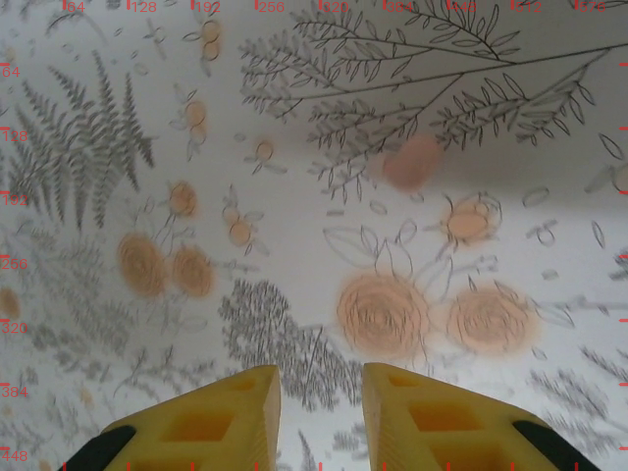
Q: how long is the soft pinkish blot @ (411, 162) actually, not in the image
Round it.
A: about 2 centimetres
